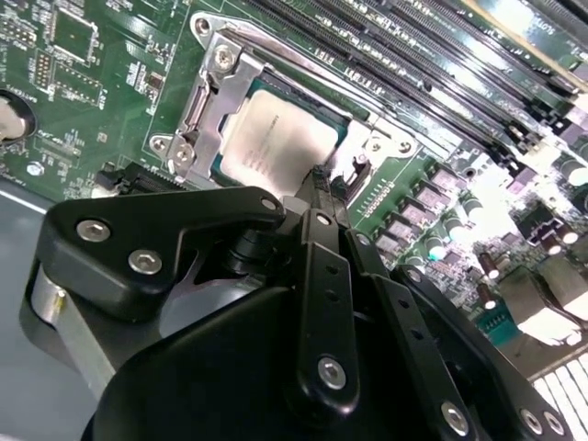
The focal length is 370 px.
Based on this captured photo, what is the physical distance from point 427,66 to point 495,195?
0.225ft

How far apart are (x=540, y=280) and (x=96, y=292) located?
0.629ft

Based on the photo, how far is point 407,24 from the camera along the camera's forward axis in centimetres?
12.8

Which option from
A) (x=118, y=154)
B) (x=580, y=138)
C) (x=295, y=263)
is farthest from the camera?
(x=118, y=154)

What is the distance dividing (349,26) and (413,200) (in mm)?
79

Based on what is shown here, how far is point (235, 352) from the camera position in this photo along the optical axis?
2.61 inches

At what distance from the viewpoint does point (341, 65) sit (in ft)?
0.453

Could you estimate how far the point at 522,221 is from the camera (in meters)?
0.170

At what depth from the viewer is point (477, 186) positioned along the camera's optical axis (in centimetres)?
16.3

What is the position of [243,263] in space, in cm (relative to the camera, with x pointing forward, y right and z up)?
(10.8, -1.5, -1.3)

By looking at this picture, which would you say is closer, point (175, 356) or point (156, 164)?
point (175, 356)

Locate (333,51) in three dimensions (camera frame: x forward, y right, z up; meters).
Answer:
(0.136, 0.015, 0.062)

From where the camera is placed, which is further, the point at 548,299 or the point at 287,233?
the point at 548,299

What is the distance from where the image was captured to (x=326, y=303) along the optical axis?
7.8 cm

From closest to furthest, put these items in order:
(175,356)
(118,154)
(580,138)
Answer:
(175,356) → (580,138) → (118,154)

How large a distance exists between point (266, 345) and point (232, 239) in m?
0.042

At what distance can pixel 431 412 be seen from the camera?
63 mm

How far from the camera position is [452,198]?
16.7 centimetres

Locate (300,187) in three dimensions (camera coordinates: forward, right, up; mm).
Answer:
(159, 4, 13)

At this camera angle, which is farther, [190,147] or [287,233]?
[190,147]

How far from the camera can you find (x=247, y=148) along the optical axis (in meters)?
0.155

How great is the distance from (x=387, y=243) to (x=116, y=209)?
5.13 inches

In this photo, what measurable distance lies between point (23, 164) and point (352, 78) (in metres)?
0.166
